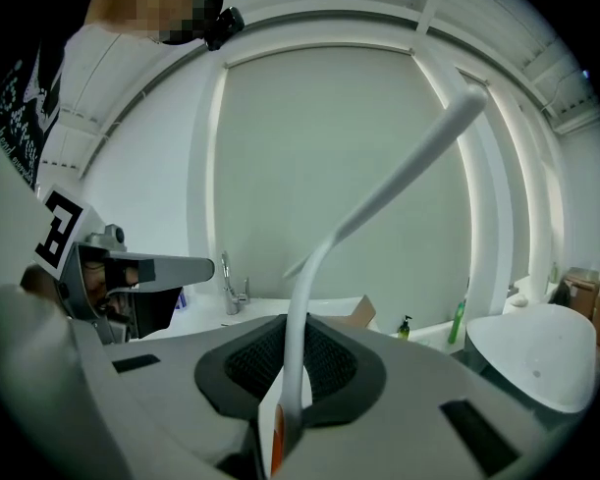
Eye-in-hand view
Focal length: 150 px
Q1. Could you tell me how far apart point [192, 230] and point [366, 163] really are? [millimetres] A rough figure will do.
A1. 943 millimeters

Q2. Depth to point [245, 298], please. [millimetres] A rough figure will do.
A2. 516 millimeters

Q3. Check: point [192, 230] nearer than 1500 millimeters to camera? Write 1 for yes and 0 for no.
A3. 1

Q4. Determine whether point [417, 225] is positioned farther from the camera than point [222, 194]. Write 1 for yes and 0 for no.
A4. 0

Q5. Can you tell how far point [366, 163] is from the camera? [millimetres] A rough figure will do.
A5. 670 millimeters

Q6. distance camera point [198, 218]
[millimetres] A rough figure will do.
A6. 690 millimeters

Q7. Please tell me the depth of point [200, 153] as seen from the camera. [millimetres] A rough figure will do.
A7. 669 millimeters

